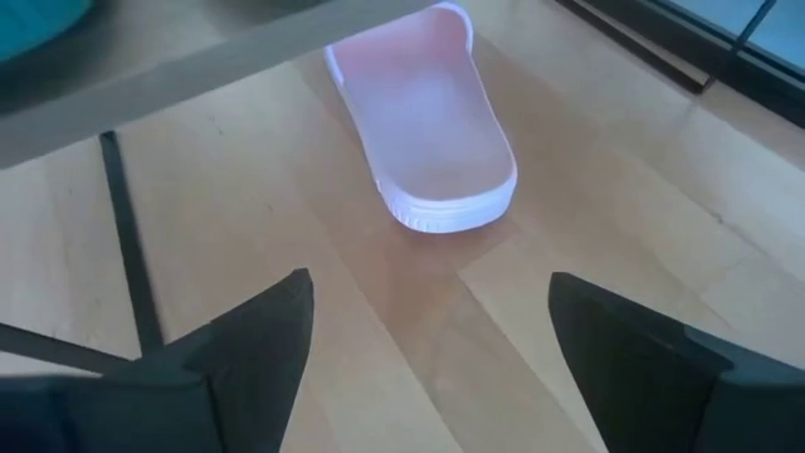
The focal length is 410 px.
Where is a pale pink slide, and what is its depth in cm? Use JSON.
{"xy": [404, 73], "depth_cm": 27.8}
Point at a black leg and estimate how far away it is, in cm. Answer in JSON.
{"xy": [146, 318], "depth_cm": 22.0}
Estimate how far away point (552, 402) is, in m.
0.188
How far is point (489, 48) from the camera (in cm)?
32.7
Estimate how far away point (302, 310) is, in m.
0.090
